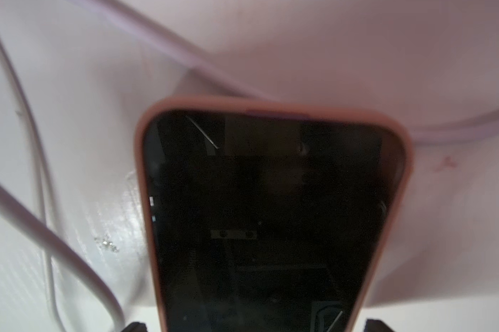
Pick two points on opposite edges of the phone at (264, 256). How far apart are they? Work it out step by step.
Physical size: about 8.2 cm
Opposite edges: (149, 255), (378, 257)
Size in the image = sqrt((378 - 149)^2 + (257 - 255)^2) = 229 px
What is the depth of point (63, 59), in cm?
6.9
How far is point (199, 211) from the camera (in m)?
0.08
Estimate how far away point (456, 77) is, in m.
0.07
